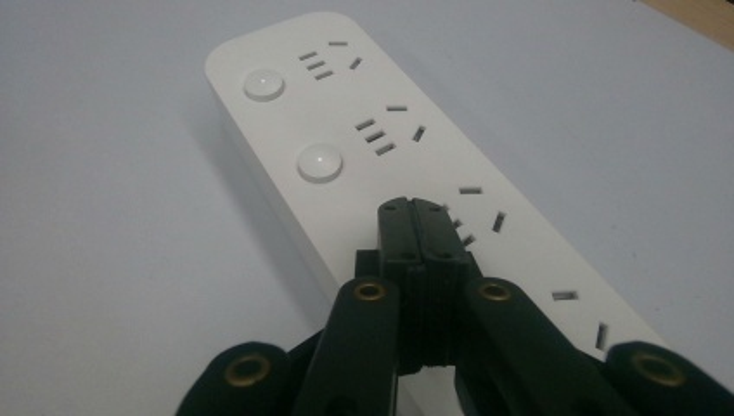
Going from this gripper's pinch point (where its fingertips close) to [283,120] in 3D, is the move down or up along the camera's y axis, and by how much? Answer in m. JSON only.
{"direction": "up", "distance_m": 0.038}

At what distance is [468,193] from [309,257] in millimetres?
57

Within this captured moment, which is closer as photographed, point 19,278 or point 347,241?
point 347,241

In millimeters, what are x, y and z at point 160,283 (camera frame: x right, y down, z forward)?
(-75, 27, 135)

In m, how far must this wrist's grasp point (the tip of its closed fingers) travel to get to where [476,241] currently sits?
0.025

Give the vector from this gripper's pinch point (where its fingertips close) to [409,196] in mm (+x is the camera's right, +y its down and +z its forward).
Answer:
(5, -10, 9)

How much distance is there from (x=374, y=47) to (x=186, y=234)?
0.349 ft

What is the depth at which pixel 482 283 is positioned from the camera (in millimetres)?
73

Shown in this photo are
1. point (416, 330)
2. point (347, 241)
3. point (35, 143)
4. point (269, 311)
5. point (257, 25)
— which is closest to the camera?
point (416, 330)

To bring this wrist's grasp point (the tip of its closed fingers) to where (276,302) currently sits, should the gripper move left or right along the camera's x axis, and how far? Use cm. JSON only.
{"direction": "left", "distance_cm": 4.1}

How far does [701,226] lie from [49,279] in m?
0.259

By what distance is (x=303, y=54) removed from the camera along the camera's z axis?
15.1 cm

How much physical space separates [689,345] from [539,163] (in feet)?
0.286

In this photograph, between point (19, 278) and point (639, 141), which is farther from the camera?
point (639, 141)

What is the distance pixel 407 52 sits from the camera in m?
0.202

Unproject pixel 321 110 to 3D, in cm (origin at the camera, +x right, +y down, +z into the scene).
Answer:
(-1.6, -3.6, 13.7)

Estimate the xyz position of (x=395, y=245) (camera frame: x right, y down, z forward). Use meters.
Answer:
(0.006, 0.008, 0.079)

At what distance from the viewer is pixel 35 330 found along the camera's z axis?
12.5cm

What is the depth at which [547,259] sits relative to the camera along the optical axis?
0.369 ft

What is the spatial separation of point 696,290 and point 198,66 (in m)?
0.242

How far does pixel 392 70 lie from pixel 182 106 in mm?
101

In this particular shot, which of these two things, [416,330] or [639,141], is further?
[639,141]

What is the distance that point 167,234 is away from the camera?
14.5cm

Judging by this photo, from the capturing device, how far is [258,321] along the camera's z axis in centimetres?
13.1

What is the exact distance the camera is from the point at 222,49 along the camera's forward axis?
150 mm

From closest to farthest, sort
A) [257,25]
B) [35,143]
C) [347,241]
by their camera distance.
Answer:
[347,241]
[35,143]
[257,25]

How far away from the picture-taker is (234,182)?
6.20 inches
